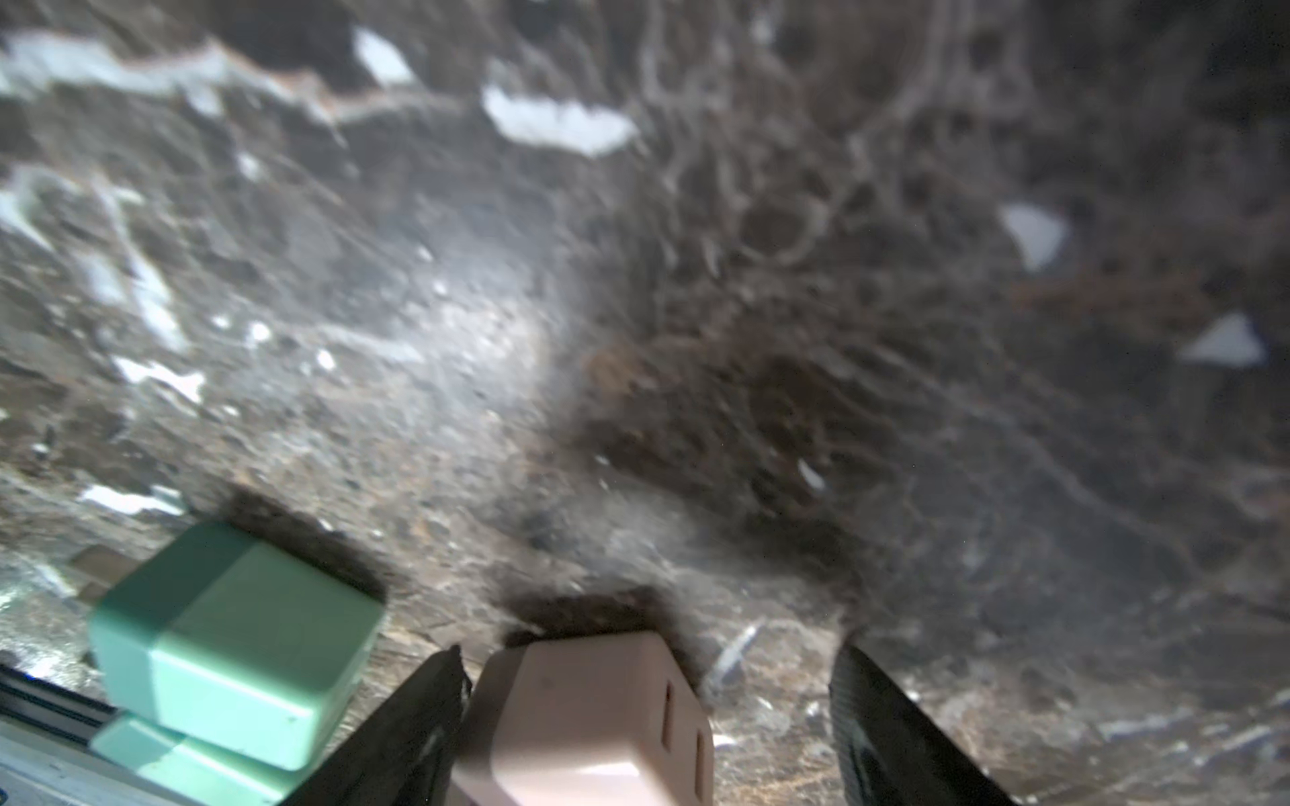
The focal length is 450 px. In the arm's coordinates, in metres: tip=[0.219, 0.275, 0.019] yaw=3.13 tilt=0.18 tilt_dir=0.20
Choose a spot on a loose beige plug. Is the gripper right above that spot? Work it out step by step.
Loose beige plug: pixel (587, 718)
Spot straight below the gripper: (641, 667)
Gap right in the picture: about -0.008 m
Gap up in the picture: about 0.001 m
Picture right, in the arm's axes = (cos(yaw), sin(yaw)) = (cos(3.13), sin(3.13)) = (-1.000, 0.012)
Picture up, in the arm's axes = (-sin(yaw), cos(yaw)) = (-0.012, -1.000)
Move = gap right * picture right + gap up * picture up = -0.008 * (-1.000, 0.012) + 0.001 * (-0.012, -1.000) = (0.008, -0.001) m
Goal = tip + move = (0.219, 0.275) + (0.008, -0.001) = (0.227, 0.274) m
Distance to move = sqrt(0.008^2 + (-0.001)^2) = 0.008 m
Lined up (within 0.02 m)? 0.008 < 0.02, so yes
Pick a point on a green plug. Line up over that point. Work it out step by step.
Green plug: pixel (231, 641)
Spot straight below the gripper: (641, 667)
Gap right in the picture: about -0.078 m
Gap up in the picture: about 0.011 m
Picture right, in the arm's axes = (cos(yaw), sin(yaw)) = (cos(3.13), sin(3.13)) = (-1.000, 0.012)
Picture up, in the arm's axes = (-sin(yaw), cos(yaw)) = (-0.012, -1.000)
Move = gap right * picture right + gap up * picture up = -0.078 * (-1.000, 0.012) + 0.011 * (-0.012, -1.000) = (0.078, -0.012) m
Goal = tip + move = (0.219, 0.275) + (0.078, -0.012) = (0.297, 0.263) m
Distance to move = sqrt(0.078^2 + (-0.012)^2) = 0.079 m
Lined up before moving (within 0.02 m)? 0.079 >= 0.02, so no
